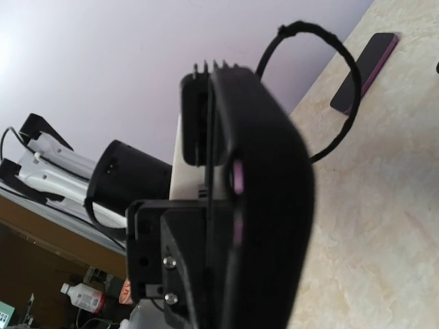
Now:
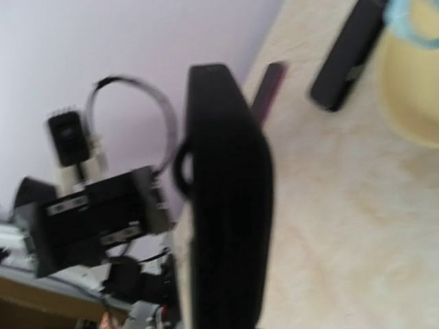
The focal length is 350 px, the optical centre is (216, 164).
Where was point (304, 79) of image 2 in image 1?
[424, 54]
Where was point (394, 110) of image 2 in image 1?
out of view
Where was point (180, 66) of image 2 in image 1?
[269, 19]
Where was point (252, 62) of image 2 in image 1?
[346, 31]
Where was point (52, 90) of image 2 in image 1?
[125, 19]
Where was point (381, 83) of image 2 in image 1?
out of view
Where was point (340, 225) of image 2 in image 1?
out of view
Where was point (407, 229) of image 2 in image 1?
out of view
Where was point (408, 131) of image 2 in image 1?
out of view
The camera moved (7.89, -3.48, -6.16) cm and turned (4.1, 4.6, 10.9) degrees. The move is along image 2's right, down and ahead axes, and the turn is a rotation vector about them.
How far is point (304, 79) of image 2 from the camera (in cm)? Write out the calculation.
In image 1: (424, 54)
Lens distortion: too large to triangulate
Depth by eye: about 50.0 cm
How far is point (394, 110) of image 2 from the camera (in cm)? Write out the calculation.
In image 1: out of view, so can't triangulate
Depth by eye: about 27.7 cm
